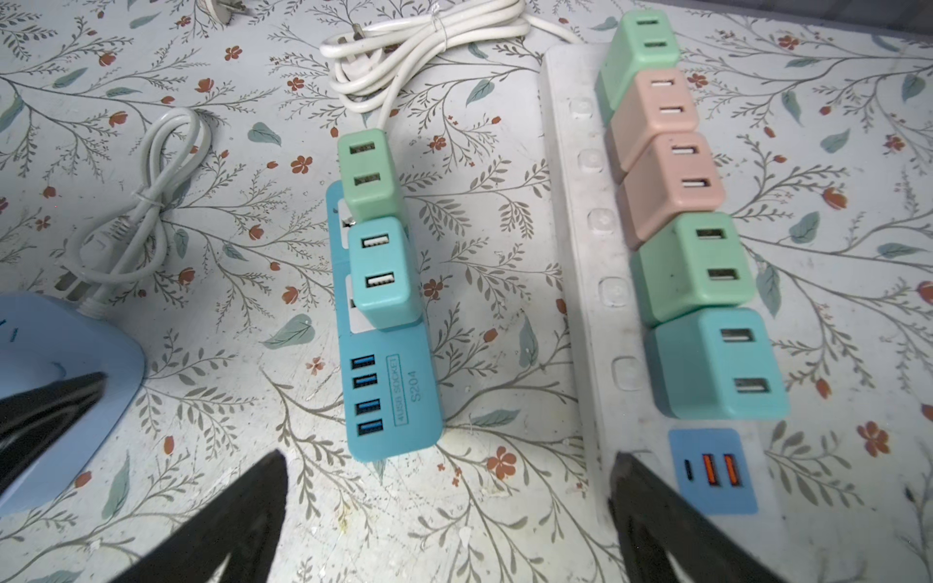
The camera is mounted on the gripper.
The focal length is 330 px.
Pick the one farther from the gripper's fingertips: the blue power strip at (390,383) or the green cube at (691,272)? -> green cube
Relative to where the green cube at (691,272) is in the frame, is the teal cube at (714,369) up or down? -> down
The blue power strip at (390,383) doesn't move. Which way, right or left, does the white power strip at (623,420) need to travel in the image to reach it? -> left
